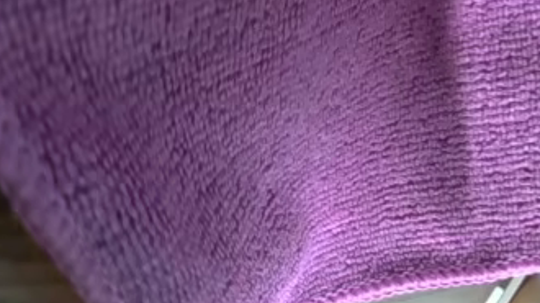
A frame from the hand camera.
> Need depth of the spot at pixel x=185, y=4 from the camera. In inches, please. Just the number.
2.7
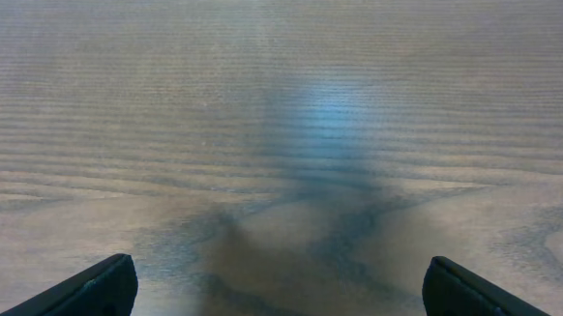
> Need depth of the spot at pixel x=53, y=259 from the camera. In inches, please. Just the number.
6.7
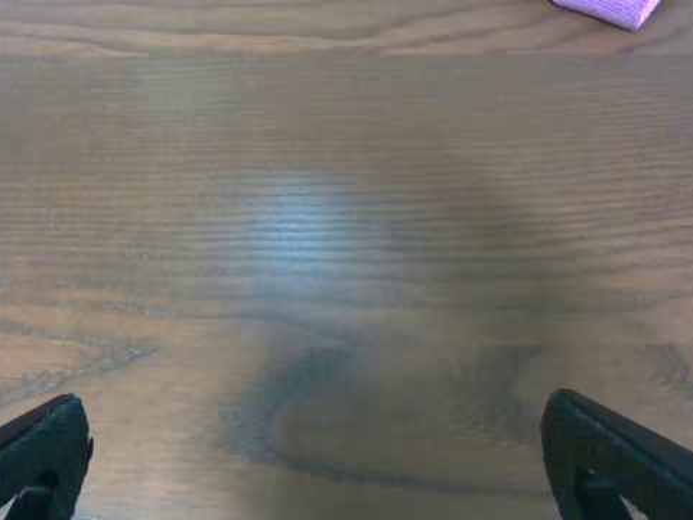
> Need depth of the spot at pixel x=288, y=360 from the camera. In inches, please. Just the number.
7.4
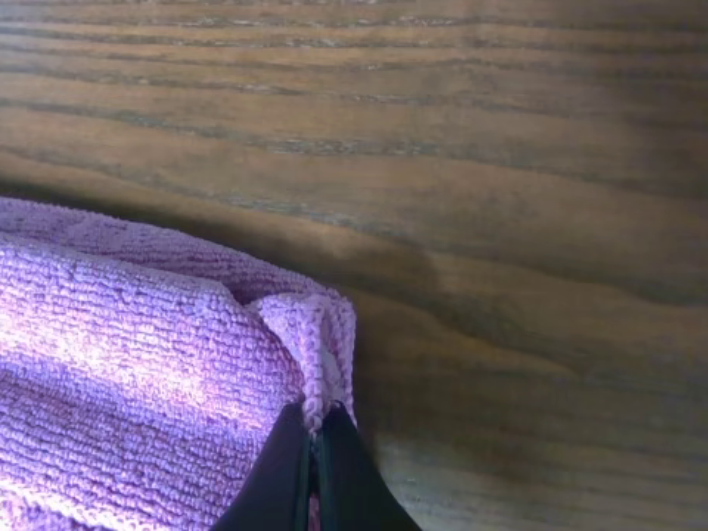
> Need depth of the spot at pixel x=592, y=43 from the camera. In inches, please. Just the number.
5.0
